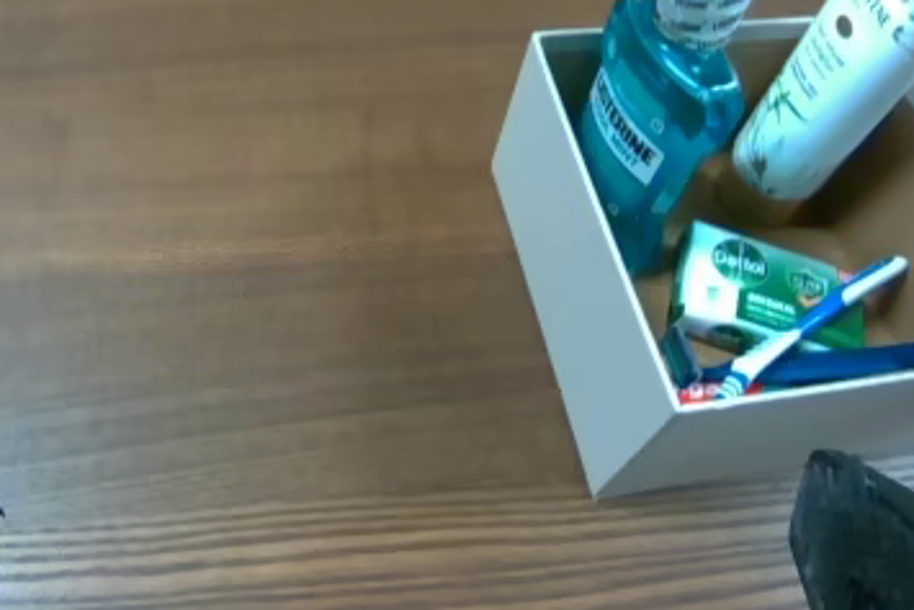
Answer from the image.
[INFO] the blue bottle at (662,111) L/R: right
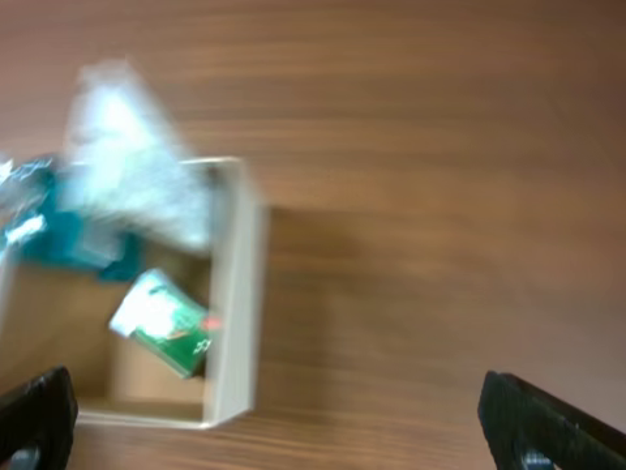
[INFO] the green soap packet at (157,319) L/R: left
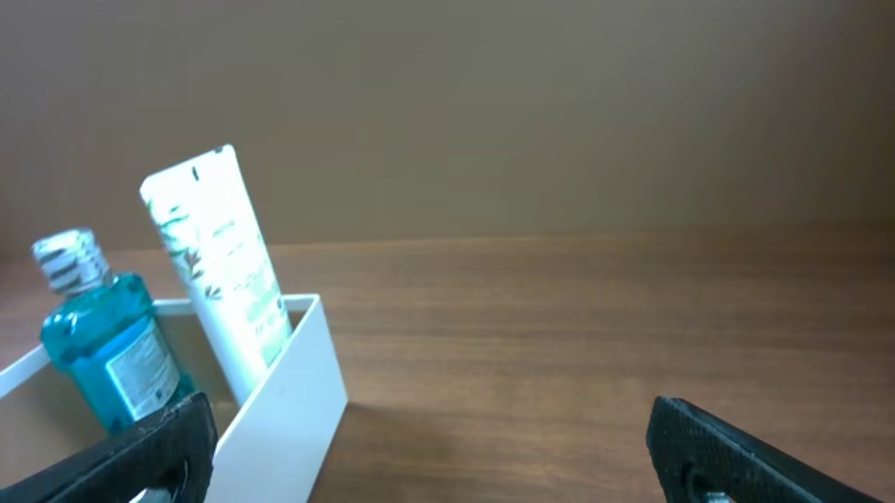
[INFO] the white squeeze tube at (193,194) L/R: left
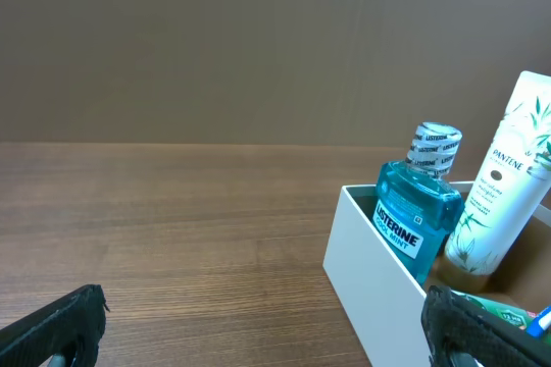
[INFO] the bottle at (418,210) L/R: right
